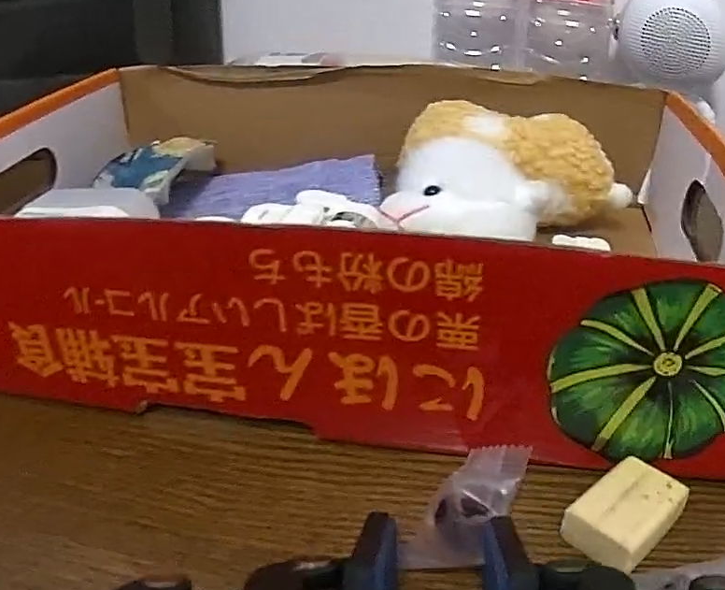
Give the pixel coordinates of a pale yellow rectangular block. -> <624, 498>
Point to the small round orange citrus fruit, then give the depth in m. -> can't see any small round orange citrus fruit
Range to the spot at <442, 247>? I need it in m. Leave out the unit. -> 0.160
